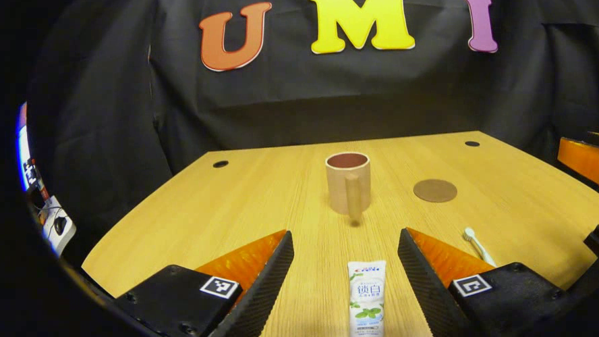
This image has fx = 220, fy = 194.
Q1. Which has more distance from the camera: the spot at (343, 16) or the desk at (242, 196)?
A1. the spot at (343, 16)

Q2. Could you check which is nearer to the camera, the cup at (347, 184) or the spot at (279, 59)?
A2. the cup at (347, 184)

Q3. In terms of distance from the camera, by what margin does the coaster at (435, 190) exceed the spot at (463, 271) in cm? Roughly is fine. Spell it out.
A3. twenty-seven centimetres

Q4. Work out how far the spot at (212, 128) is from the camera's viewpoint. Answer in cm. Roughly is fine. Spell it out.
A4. seventy-four centimetres

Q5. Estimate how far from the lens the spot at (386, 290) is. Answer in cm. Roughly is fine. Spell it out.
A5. nineteen centimetres

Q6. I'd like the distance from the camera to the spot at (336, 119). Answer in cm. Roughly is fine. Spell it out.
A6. sixty-six centimetres

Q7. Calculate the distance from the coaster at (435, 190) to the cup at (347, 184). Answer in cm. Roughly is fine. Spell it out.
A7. nineteen centimetres

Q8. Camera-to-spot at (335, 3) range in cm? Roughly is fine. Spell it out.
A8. forty-nine centimetres

